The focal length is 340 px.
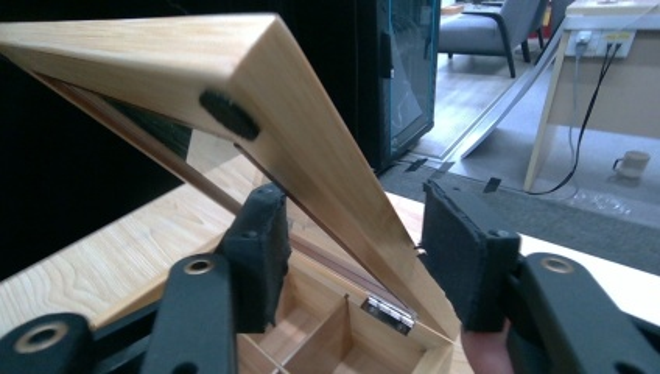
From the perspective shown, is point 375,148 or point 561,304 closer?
point 561,304

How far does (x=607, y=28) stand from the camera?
3.661 feet

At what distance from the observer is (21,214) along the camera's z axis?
26.37 inches

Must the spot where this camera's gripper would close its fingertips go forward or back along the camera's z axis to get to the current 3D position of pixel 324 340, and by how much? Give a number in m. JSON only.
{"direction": "forward", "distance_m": 0.129}

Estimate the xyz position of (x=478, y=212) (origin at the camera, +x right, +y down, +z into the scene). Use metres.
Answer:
(0.036, 0.006, 0.080)

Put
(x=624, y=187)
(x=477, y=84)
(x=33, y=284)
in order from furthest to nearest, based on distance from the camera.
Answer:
(x=477, y=84), (x=624, y=187), (x=33, y=284)

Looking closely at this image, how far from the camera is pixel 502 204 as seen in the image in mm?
1520

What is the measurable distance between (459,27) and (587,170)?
5.983 ft

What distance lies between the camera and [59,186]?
708 millimetres

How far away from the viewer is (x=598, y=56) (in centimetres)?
116.9

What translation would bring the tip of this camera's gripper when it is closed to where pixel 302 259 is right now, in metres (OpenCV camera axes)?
(-0.031, 0.055, 0.173)

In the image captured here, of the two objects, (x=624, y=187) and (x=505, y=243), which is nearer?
(x=505, y=243)

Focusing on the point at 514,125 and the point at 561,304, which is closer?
the point at 561,304

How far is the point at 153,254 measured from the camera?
0.434 m

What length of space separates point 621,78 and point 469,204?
151.4cm

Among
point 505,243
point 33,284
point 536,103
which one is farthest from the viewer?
point 536,103

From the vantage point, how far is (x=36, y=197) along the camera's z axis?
0.681 meters

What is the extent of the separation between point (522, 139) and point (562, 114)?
0.727m

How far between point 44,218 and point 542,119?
5.468 ft

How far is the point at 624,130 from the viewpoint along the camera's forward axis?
4.070 ft

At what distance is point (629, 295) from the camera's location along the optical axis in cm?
31.4

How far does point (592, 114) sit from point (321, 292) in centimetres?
145.7

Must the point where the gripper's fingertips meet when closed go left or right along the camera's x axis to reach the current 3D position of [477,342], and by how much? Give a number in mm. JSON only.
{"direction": "right", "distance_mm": 26}

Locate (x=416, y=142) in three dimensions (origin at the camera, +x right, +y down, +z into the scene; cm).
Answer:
(54.3, -27.5, 211.3)

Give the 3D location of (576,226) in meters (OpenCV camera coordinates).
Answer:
(0.992, 0.161, 1.347)

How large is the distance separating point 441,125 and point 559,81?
1.025 m

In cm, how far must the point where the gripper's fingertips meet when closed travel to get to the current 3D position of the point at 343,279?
16.4
